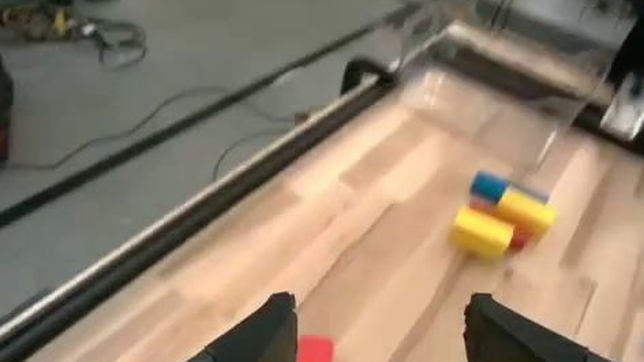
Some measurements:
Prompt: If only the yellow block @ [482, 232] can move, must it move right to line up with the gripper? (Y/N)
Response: N

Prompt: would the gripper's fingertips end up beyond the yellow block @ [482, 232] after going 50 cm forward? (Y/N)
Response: Y

